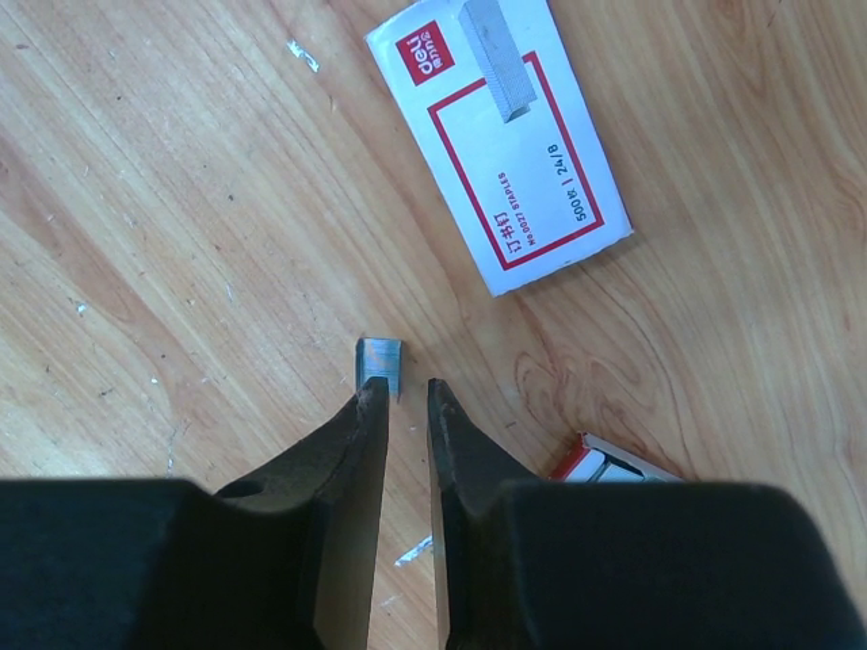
Question: Determine whether the gripper is lined up with the red label near (426, 53) to a tolerance of 50 mm.
Answer: No.

Question: What's the along-axis gap between the gripper tips and the red label near (426, 53), in mm?
Answer: 38 mm.

